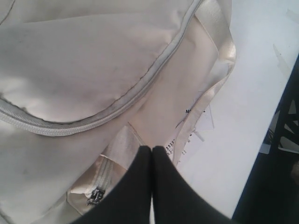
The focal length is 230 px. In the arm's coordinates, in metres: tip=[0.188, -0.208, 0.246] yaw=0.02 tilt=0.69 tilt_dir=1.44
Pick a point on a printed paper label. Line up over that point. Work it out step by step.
Printed paper label: at (207, 122)
Where the gripper would land: (129, 173)
Gap right in the picture ≈ 0.122 m
Gap up in the picture ≈ 0.079 m
Picture right, in the arm's axes = (cos(yaw), sin(yaw)) = (cos(0.02), sin(0.02)) = (1.000, 0.020)
Picture up, in the arm's axes = (-sin(yaw), cos(yaw)) = (-0.020, 1.000)
Move = gap right × picture right + gap up × picture up = 0.122 × (1.000, 0.020) + 0.079 × (-0.020, 1.000) = (0.120, 0.081) m
New position = tip + move = (0.188, -0.208) + (0.120, 0.081) = (0.308, -0.127) m
Length of the move = √(0.120² + 0.081²) = 0.145 m
Lined up before moving (within 0.02 m)? 0.145 ≥ 0.02, so no
